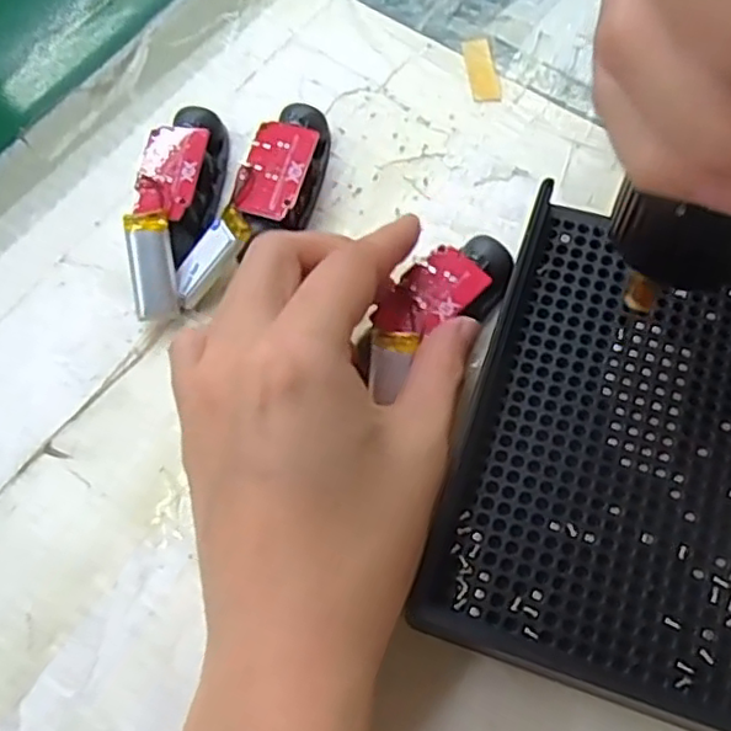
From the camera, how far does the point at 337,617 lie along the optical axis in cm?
16.0

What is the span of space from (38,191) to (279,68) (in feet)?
0.335

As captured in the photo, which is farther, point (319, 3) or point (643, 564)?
point (319, 3)

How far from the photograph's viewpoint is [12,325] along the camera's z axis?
0.246 metres

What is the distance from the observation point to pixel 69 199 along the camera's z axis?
10.39 inches

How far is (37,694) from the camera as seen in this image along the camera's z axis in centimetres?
20.2

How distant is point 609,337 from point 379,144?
11.1cm

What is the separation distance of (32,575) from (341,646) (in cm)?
10.7

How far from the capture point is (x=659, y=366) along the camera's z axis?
212 millimetres

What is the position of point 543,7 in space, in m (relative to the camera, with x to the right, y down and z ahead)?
(0.070, -0.141, 0.287)

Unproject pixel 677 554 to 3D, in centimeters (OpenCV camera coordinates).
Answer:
(8.2, 4.9, 19.1)

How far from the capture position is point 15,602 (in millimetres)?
210

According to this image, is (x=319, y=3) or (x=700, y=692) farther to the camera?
(x=319, y=3)

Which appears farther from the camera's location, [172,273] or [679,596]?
[172,273]

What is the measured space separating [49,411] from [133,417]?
2.8cm

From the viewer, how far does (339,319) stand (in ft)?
0.582

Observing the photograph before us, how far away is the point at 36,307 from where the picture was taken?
9.81 inches

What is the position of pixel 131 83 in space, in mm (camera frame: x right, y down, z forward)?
(-91, -109, 283)

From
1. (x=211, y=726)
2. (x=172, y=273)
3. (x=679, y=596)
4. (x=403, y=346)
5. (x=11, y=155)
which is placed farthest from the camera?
(x=11, y=155)

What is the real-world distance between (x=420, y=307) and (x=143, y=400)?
0.093 m

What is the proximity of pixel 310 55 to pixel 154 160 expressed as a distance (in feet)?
0.271

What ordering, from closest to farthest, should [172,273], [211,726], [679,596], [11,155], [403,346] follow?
[211,726]
[679,596]
[403,346]
[172,273]
[11,155]

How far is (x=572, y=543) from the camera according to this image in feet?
0.636
